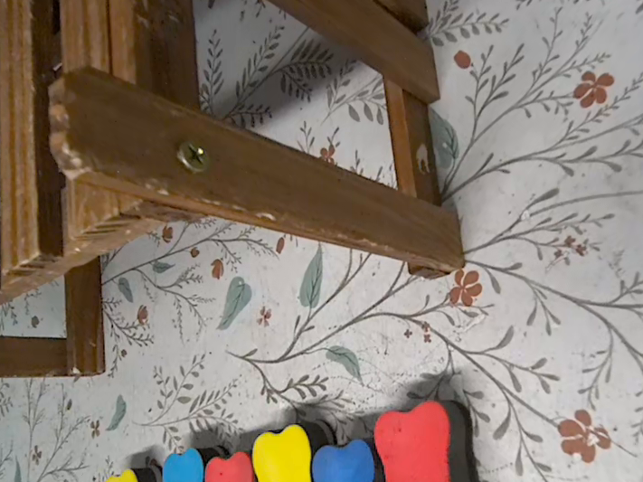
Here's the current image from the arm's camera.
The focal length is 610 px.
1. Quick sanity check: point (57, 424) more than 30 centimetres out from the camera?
yes
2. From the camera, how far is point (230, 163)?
17.6 centimetres
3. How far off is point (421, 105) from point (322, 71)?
7.6 centimetres
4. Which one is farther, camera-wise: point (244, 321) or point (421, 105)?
point (244, 321)
